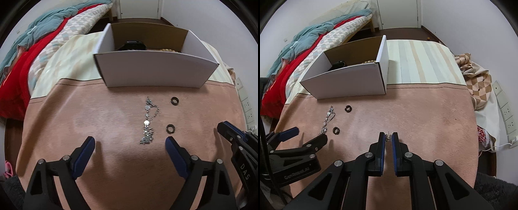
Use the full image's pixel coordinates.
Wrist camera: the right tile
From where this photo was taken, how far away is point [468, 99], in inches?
6.0 inches.
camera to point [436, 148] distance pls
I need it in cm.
12.3 centimeters.
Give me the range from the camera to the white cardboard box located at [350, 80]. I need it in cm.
14.8 centimeters.
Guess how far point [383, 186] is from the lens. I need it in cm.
10.7 centimeters.
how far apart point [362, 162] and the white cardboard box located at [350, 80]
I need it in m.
0.126 meters.
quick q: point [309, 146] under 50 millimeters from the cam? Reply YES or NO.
NO.
